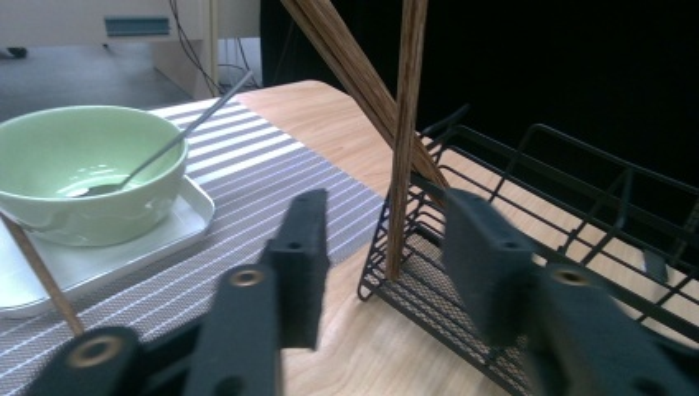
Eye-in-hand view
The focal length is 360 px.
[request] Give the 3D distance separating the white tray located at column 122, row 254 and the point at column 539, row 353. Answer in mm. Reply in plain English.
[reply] Straight-line distance, the white tray located at column 122, row 254 to the point at column 539, row 353: 278 mm.
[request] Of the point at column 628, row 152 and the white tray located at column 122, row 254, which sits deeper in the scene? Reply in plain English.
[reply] Of the two, the point at column 628, row 152 and the white tray located at column 122, row 254, the farther is the point at column 628, row 152.
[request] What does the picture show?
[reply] Dark gripper fingers reach toward brown wooden sticks standing in a black wire rack, beside a bowl with a spoon on a tray.
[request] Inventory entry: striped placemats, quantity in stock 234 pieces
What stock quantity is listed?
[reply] The listed stock quantity is 234 pieces.
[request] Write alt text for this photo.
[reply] A robot gripper works at a wooden table with a wire rack and tableware on a striped mat.
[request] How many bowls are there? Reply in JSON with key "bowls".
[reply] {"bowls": 1}
